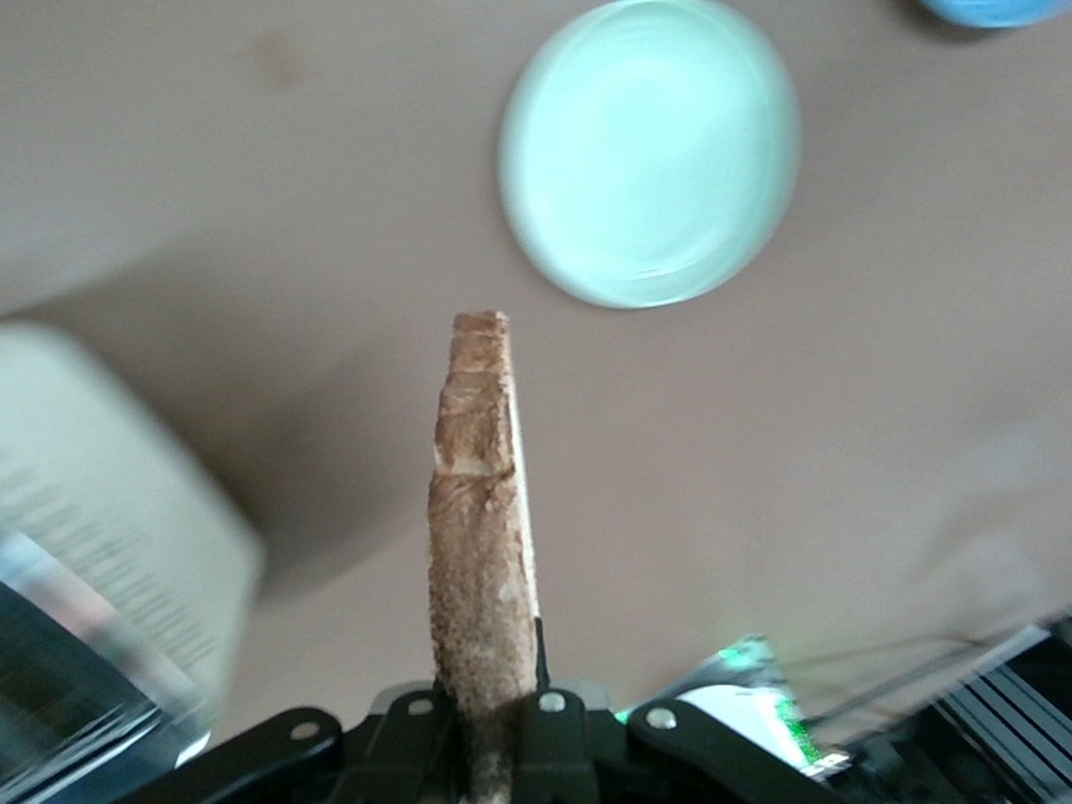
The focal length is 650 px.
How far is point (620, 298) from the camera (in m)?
0.479
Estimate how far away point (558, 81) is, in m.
0.417
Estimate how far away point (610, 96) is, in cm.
43.2
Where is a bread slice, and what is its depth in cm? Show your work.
Pixel: (481, 577)
Edges: (431, 559), (532, 555)
Size in pixels = sqrt((532 - 431)^2 + (559 - 555)^2) = 101 px
True size: about 1.8 cm
Depth = focal length * true size / size in pixels = 650 * 1.8 / 101 = 11.6 cm
